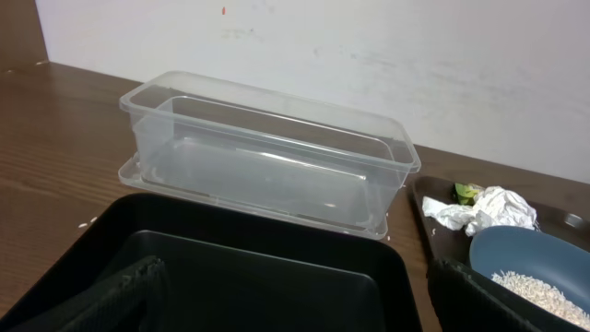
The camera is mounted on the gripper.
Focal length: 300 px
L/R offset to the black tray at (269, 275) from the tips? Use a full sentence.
The lateral offset of the black tray at (269, 275) from the gripper fingertips is 26 mm to the left.
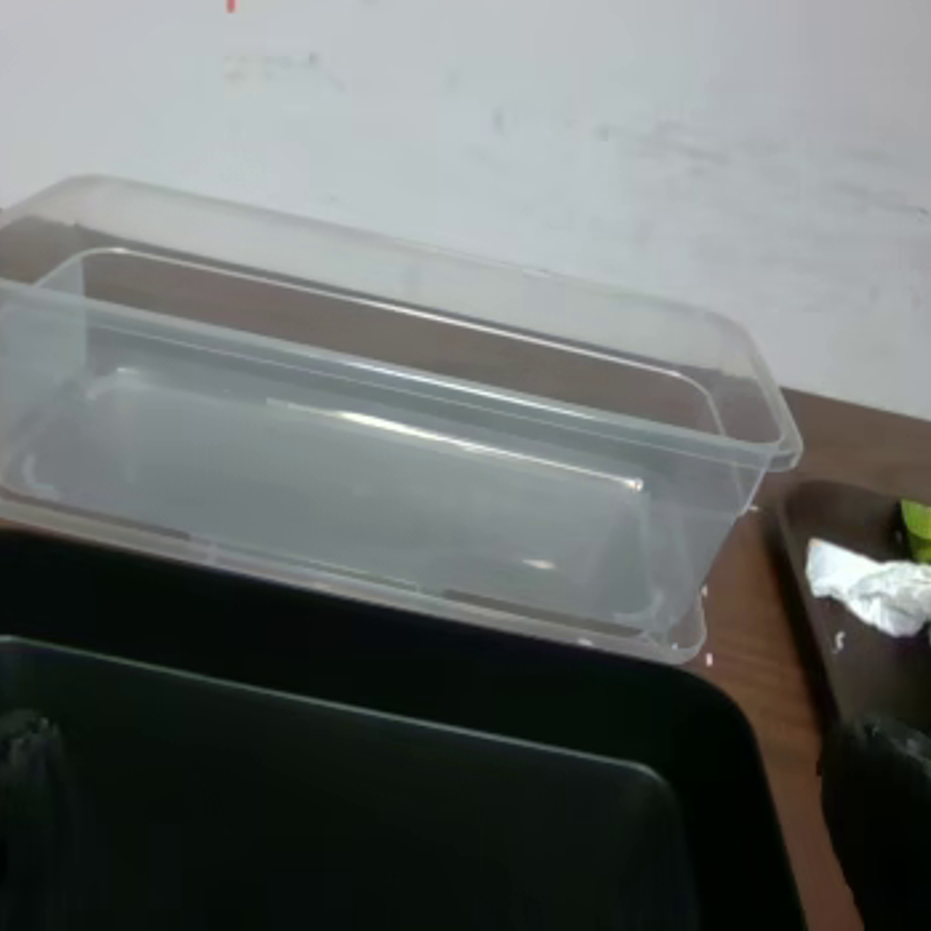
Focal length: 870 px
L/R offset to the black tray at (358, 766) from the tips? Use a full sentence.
The lateral offset of the black tray at (358, 766) from the gripper fingertips is 27 mm to the left.
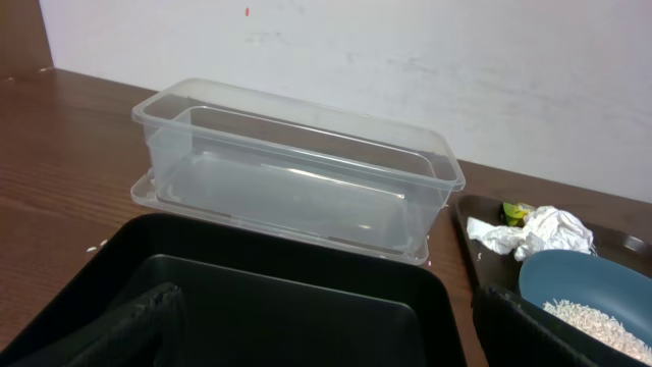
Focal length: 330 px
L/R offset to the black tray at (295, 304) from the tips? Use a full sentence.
The lateral offset of the black tray at (295, 304) from the gripper fingertips is 27 mm to the left.
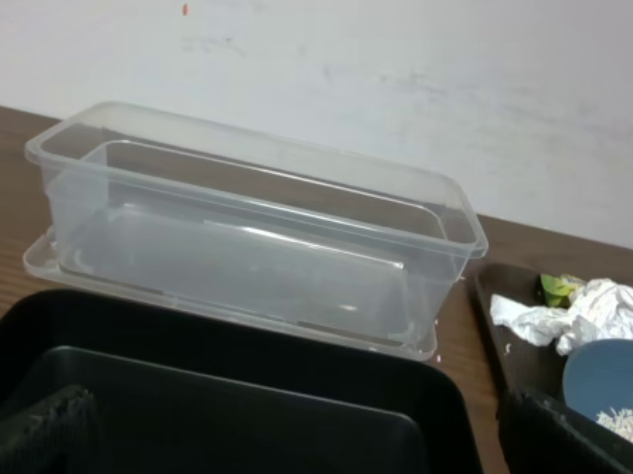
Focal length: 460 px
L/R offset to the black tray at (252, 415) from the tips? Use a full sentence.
The lateral offset of the black tray at (252, 415) from the gripper fingertips is 27 mm to the left.
